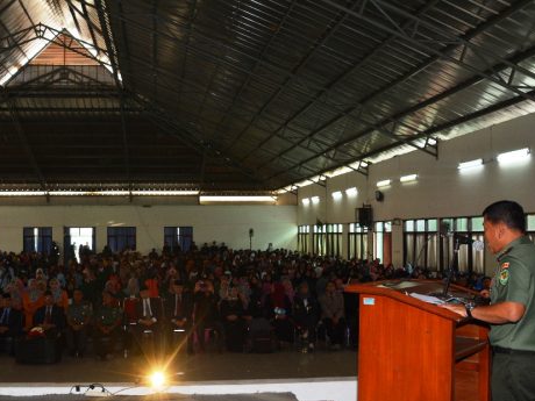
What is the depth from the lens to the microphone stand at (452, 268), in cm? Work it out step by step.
Edges: (456, 233), (447, 295)
Physical size parallel to the image plane ≈ 30.0 cm
Apparent size = √((456 − 447)² + (295 − 233)²) = 63 px
Focal length ≈ 600 px
Depth = focal length × physical size ÷ apparent size = 600 × 30.0 ÷ 63 = 285.7 cm
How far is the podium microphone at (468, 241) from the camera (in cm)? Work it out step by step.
Edges: (453, 240), (484, 242)
Physical size parallel to the image plane ≈ 15.1 cm
Apparent size = √((484 − 453)² + (242 − 240)²) = 31 px
Depth = focal length × physical size ÷ apparent size = 600 × 15.1 ÷ 31 = 292.3 cm
